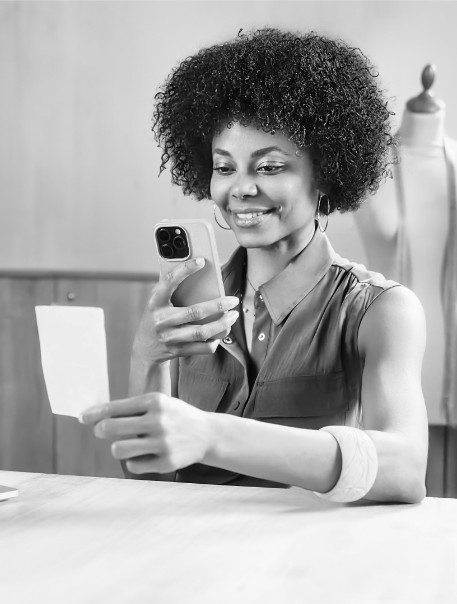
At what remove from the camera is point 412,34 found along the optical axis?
5.05ft

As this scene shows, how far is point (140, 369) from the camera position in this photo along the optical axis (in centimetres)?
97

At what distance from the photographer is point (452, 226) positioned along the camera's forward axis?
148 cm

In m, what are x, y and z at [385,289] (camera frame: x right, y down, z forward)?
(0.23, -0.02, 0.94)

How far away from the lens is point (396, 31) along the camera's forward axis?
1.55 metres

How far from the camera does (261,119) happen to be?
97cm

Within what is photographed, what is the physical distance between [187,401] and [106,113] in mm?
978

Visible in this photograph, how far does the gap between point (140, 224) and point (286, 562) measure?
1318 millimetres

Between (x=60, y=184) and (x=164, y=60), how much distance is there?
44cm

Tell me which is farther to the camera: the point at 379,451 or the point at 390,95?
the point at 390,95

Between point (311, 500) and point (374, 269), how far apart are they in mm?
924

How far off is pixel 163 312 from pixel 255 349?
0.67 feet

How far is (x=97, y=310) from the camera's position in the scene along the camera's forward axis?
681 millimetres

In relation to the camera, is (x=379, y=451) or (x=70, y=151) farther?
(x=70, y=151)

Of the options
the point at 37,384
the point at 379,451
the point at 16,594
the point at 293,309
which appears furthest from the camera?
the point at 37,384

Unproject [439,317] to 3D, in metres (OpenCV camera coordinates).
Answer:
(0.49, 0.04, 1.48)

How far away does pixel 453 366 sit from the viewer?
1.48 meters

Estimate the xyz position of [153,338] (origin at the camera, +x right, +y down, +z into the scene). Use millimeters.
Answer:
(-105, 52, 900)

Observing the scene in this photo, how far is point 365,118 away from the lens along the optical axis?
1066 mm

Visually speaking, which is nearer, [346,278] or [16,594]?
[16,594]

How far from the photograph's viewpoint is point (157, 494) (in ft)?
2.31

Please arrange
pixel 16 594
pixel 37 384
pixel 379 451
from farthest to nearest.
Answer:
pixel 37 384 → pixel 379 451 → pixel 16 594

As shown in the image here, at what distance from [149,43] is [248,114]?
0.87 m
